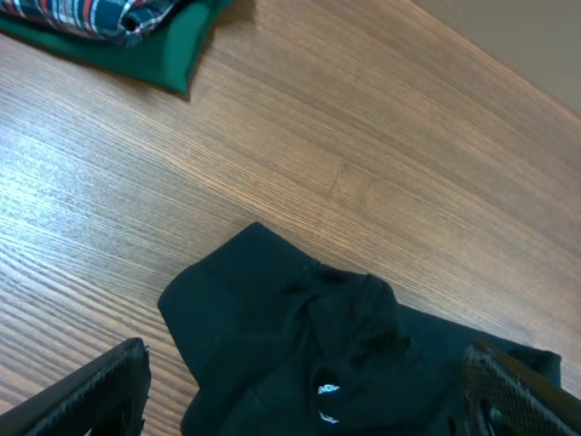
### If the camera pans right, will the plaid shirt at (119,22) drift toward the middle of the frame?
no

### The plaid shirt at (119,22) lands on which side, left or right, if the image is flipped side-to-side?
right

